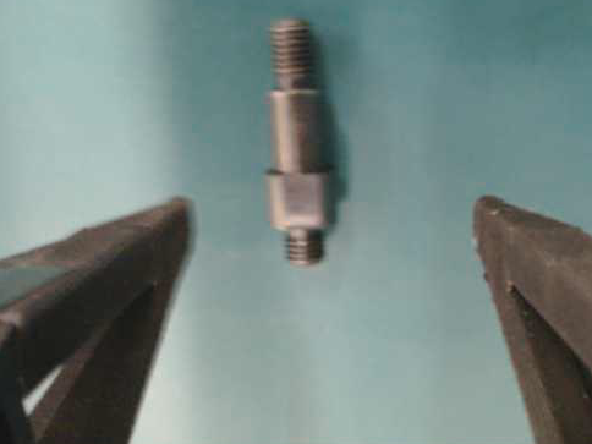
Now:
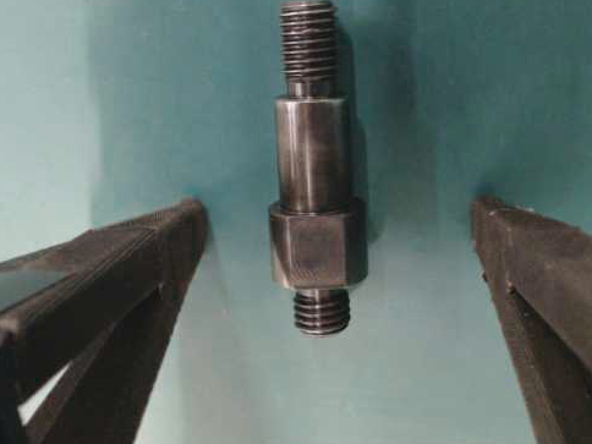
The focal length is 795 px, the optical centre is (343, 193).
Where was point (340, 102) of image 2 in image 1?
[317, 92]
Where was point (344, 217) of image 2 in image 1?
[321, 175]
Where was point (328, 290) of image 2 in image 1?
[310, 230]
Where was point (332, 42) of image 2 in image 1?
[309, 49]
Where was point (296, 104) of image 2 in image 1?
[283, 94]
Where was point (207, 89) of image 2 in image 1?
[218, 84]
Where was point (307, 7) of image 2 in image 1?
[290, 25]
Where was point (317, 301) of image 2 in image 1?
[302, 239]
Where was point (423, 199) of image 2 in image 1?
[379, 164]
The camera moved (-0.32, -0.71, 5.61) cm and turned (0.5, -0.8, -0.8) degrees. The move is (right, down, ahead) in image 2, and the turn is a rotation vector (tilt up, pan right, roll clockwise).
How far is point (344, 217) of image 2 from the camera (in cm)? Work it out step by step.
Match in image 1: (321, 175)
Lens distortion: small
With the camera's turn undone = (321, 175) rotated by (-0.5, 0.8, 0.8) degrees = (332, 182)
Disparity in y = 182 − 217 = -35 px
Pixels from centre = 182 − 193 = -11 px
Depth = (focal length × move down − pixels from centre × move ahead) / disparity = (795 × (-0.71) − (-11) × 5.61) / (-35) = (-564.45 − (-61.71)) / (-35) = -502.74 / (-35) = 14.4 cm
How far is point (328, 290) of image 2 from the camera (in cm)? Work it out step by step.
Match in image 1: (310, 230)
Lens distortion: small
With the camera's turn undone = (310, 230) rotated by (-0.5, 0.8, 0.8) degrees = (321, 237)
Disparity in y = 237 − 290 = -53 px
Pixels from centre = 237 − 193 = 44 px
Depth = (focal length × move down − pixels from centre × move ahead) / disparity = (795 × (-0.71) − 44 × 5.61) / (-53) = (-564.45 − 246.84) / (-53) = -811.29 / (-53) = 15.3 cm
